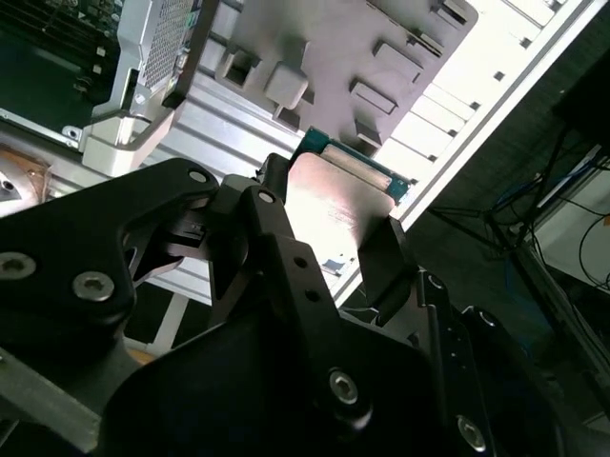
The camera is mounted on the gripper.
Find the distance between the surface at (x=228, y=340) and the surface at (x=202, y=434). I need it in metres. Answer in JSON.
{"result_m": 0.019}
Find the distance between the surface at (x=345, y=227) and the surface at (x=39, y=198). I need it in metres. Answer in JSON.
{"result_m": 0.557}
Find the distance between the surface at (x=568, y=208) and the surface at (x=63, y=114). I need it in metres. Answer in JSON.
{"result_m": 1.527}
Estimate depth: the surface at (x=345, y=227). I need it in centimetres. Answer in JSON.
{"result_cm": 15.4}
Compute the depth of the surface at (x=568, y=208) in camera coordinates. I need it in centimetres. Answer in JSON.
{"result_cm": 133.0}
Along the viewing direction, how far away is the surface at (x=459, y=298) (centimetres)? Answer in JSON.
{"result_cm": 180.6}
